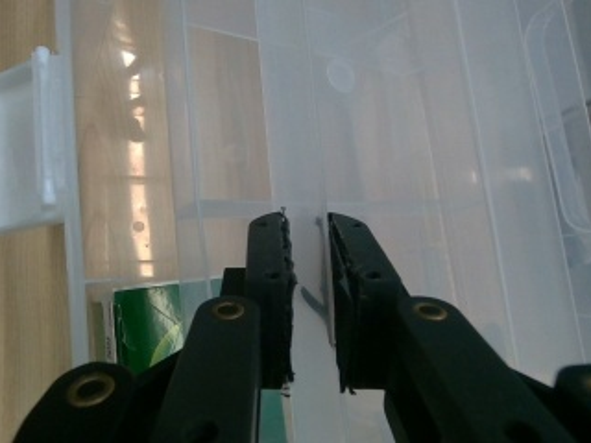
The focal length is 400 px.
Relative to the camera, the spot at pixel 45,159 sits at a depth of 14.1 centimetres.
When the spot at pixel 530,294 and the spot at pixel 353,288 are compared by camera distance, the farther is the spot at pixel 530,294.
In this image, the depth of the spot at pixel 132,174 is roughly 25.7 centimetres.
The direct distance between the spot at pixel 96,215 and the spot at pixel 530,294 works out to 25.5 centimetres.
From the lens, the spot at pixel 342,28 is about 19.1 centimetres away.
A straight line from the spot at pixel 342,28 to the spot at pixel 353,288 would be 15.2 centimetres long.
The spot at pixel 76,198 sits 14.5 centimetres from the camera.
